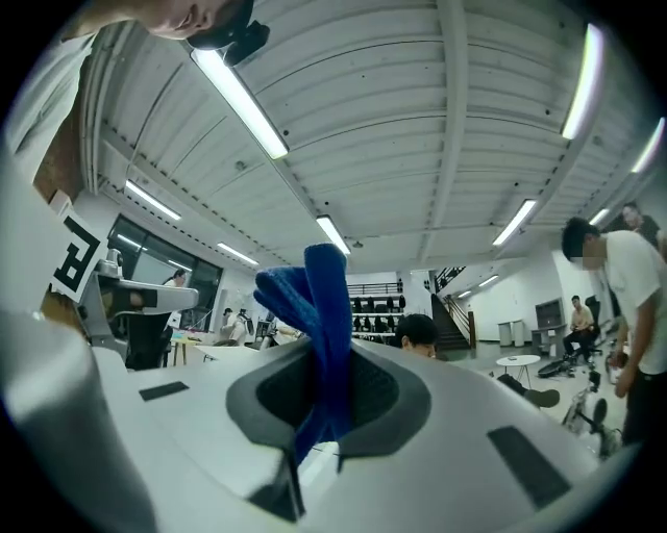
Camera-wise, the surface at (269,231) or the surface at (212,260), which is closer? The surface at (269,231).
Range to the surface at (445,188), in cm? 157 centimeters.
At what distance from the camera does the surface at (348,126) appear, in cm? 123 centimeters.
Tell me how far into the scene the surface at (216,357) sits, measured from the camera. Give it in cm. 95 centimeters.
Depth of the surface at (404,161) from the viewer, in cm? 153 centimeters.
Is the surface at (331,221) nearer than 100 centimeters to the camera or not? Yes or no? No.
